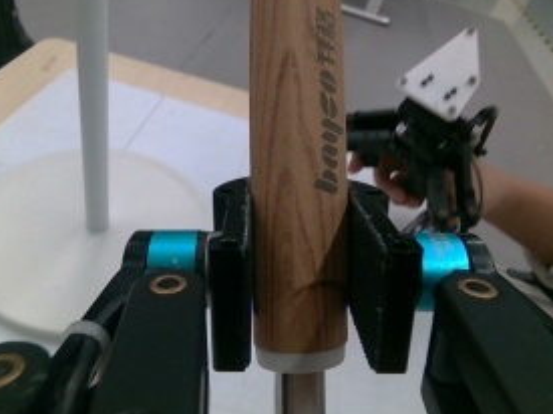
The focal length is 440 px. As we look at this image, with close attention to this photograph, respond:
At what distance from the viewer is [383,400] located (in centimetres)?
33.4

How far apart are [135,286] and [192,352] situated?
0.019 m

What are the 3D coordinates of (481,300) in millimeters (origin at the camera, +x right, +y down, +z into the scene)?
(32, 14, 69)

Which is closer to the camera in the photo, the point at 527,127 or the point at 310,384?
the point at 310,384

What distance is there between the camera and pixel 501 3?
4.169 meters

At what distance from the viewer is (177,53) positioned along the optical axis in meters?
1.954

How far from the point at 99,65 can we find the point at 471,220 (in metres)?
0.289

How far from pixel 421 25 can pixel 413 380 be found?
10.581 feet

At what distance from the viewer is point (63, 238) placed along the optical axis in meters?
0.351

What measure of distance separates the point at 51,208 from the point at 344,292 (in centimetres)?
34.7

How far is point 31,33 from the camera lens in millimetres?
1759

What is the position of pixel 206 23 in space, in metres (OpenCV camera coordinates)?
(-0.374, -0.976, 2.262)

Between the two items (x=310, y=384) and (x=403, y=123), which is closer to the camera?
(x=310, y=384)

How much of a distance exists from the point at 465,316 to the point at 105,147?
29.6 cm

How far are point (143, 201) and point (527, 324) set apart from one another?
37.7 centimetres

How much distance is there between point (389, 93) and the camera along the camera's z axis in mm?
2164

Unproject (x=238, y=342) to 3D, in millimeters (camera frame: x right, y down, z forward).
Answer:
(-7, 25, 82)

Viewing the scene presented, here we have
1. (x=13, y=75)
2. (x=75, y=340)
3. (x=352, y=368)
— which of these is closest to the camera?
(x=75, y=340)

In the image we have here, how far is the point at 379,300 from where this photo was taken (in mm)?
78

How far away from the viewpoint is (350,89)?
2.102 metres

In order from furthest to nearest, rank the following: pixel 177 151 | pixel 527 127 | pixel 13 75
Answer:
1. pixel 527 127
2. pixel 13 75
3. pixel 177 151

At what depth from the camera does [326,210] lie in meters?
0.094

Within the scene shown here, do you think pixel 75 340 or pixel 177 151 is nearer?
pixel 75 340
